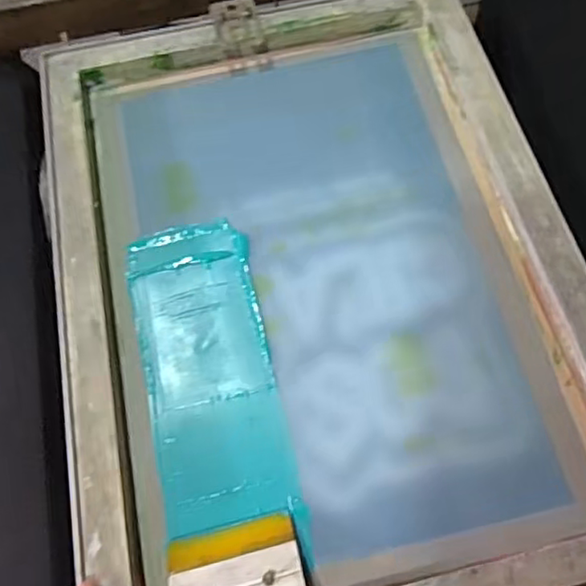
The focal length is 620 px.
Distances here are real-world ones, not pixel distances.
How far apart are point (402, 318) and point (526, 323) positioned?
0.115 metres

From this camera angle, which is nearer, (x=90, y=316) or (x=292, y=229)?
(x=90, y=316)

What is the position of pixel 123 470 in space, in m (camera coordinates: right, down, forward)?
(-0.141, 0.148, 0.510)

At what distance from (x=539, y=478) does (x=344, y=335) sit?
0.709ft

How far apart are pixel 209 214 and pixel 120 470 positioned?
273 millimetres

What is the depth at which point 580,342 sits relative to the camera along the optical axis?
51.9cm

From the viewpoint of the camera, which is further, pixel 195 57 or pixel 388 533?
pixel 195 57

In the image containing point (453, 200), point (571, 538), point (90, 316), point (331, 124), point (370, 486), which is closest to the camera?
point (571, 538)

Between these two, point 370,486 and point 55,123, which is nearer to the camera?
point 370,486

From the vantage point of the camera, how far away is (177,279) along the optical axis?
60.7 centimetres

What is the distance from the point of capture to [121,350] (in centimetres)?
58.1

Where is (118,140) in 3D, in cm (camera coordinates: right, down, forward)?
(-18.6, -16.2, 69.1)

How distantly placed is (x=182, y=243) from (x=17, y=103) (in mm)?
266

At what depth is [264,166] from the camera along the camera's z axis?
0.677 m

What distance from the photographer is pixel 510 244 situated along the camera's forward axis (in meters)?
0.600

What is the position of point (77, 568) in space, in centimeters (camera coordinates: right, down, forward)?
(-16.6, 21.3, 47.0)

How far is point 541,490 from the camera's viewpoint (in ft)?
1.565

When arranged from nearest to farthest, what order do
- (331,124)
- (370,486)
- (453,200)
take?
(370,486)
(453,200)
(331,124)

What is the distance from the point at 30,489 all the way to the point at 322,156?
0.436 metres

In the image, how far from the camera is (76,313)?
1.891ft

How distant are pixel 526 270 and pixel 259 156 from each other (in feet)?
0.998

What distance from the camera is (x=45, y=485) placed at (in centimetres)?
54.2

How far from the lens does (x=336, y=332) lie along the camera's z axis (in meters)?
0.591
